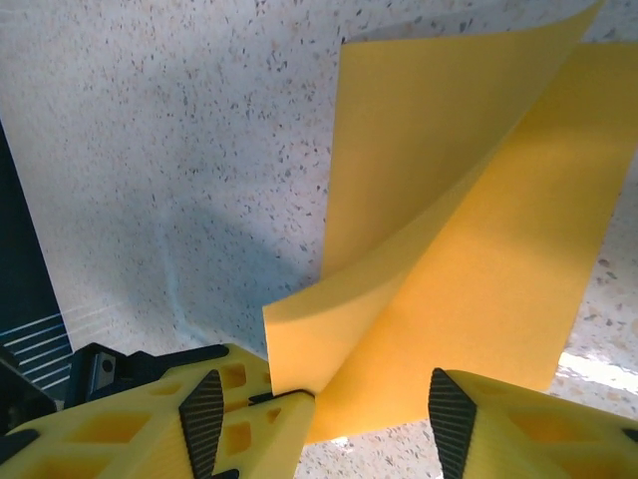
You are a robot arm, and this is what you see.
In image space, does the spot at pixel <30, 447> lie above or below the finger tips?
In the picture, the spot at pixel <30, 447> is below the finger tips.
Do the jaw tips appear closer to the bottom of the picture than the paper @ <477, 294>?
Yes.
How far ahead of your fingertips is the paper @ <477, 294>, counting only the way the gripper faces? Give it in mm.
Along the tool axis, the paper @ <477, 294> sits beyond the tool tip by 41 millimeters.
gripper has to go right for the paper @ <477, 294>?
Yes
